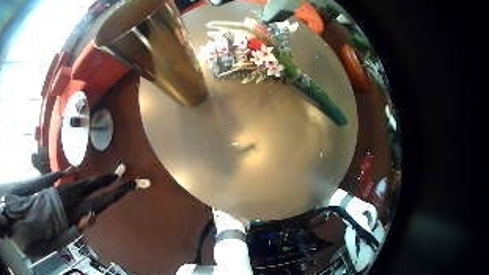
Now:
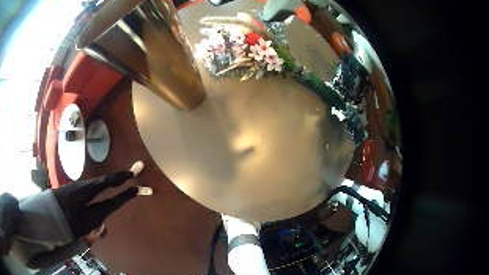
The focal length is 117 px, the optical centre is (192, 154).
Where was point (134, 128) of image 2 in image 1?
[138, 119]
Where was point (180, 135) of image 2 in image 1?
[180, 130]
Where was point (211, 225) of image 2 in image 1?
[204, 222]
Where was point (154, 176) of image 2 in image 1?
[153, 169]
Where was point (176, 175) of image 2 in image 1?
[175, 167]
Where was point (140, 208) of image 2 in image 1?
[136, 199]
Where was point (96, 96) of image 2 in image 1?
[103, 86]
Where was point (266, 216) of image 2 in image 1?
[255, 214]
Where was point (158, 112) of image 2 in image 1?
[161, 106]
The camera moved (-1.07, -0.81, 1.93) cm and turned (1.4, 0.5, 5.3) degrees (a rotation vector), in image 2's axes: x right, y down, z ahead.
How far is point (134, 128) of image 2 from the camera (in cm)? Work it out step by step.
In image 1: (138, 119)
Lens distortion: too large to triangulate
Estimated depth ≈ 126.3 cm
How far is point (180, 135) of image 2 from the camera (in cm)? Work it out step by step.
In image 1: (180, 130)
Lens distortion: small
With the camera's turn undone = (180, 130) rotated by (-1.4, -0.5, -5.3) degrees = (177, 134)
Parallax in x = 177 - 180 = -3 px, too small to triangulate
Estimated depth ≈ 32.4 cm
